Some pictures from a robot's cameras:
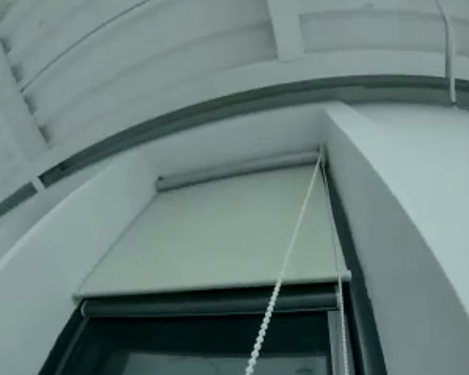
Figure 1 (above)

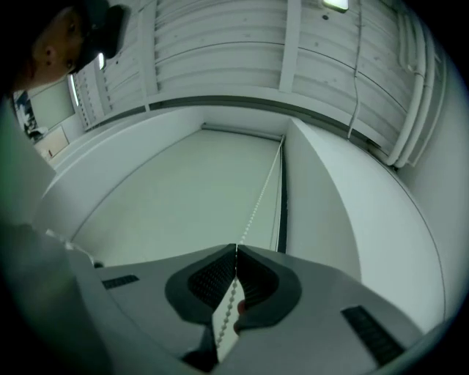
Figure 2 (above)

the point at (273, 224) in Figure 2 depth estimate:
34.4 centimeters.
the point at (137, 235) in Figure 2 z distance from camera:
26.7 centimeters.
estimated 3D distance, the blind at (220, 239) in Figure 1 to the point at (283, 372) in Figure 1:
38.2 centimeters.
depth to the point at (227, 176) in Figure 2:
48.9 centimeters.
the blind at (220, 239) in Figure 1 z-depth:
63.1 centimeters.
